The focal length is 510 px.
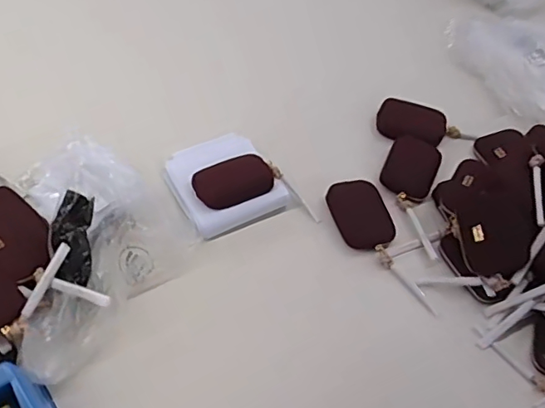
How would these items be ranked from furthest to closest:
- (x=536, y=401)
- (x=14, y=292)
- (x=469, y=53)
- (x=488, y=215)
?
(x=469, y=53) → (x=488, y=215) → (x=536, y=401) → (x=14, y=292)

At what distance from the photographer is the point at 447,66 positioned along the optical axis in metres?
1.08

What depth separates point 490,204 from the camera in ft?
2.43

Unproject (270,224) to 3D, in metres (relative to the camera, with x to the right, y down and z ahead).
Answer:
(-0.004, 0.033, 0.813)

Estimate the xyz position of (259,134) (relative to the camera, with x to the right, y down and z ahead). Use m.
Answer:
(-0.023, -0.116, 0.886)

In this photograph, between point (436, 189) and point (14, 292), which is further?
point (436, 189)

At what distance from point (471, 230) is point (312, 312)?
0.26 m

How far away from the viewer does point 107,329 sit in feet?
2.04

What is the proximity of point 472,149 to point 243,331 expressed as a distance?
1.636 feet

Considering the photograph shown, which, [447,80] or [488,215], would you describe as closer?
[488,215]

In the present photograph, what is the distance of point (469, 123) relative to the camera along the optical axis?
1.10 meters

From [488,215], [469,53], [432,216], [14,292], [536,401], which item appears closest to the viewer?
[14,292]

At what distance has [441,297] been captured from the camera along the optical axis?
736mm

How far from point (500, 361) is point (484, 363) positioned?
0.02 m

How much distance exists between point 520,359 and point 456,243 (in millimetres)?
180

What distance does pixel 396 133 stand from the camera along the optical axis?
0.92 meters

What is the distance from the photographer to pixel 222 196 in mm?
763

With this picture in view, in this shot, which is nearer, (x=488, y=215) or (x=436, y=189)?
(x=488, y=215)

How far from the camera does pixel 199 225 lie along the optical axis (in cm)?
74.9

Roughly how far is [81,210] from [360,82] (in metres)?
0.52

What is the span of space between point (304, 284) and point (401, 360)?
0.574ft

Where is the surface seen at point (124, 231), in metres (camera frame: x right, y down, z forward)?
(-0.200, 0.038, 0.685)

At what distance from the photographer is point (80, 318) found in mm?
613
